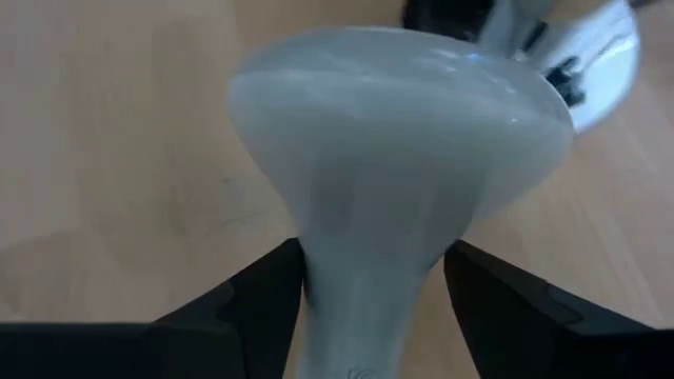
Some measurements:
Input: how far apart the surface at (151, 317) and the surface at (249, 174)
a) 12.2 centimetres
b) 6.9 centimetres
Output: b
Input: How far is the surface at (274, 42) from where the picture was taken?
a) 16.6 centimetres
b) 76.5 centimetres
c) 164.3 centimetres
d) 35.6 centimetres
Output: a
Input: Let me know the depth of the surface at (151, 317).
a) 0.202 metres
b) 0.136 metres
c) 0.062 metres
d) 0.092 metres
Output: b
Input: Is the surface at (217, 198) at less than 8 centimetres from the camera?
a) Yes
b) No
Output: b
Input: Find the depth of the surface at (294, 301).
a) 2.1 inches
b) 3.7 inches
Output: b
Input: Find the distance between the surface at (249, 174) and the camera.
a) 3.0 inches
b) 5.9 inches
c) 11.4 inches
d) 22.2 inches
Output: b
